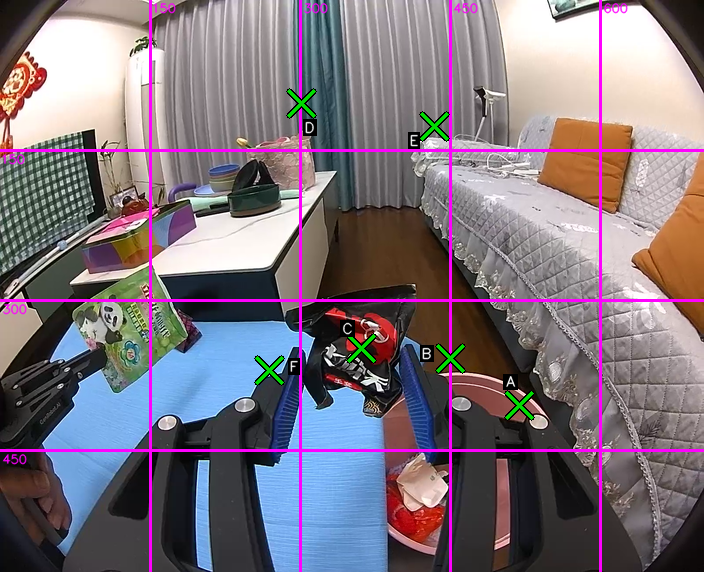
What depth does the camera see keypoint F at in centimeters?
32.7cm
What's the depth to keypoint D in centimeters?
169.6cm
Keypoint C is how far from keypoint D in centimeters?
217.9cm
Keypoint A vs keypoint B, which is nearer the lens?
keypoint A
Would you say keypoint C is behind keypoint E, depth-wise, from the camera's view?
nope
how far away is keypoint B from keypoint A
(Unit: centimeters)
44.7cm
